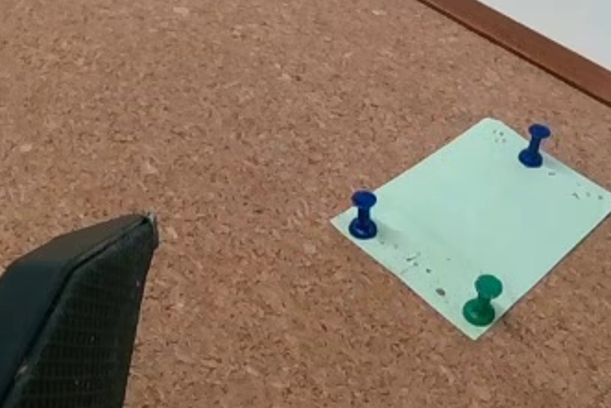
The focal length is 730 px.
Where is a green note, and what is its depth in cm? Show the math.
Position in the image: (477, 224)
Edges: (425, 160), (543, 277)
Size in the image = sqrt((543 - 425)^2 + (277 - 160)^2) = 166 px
Physical size: about 5.0 cm
Distance = focal length * physical size / size in the image = 730 * 5.0 / 166 = 22.0 cm
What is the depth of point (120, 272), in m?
0.086
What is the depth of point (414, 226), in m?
0.200
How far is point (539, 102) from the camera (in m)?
0.250
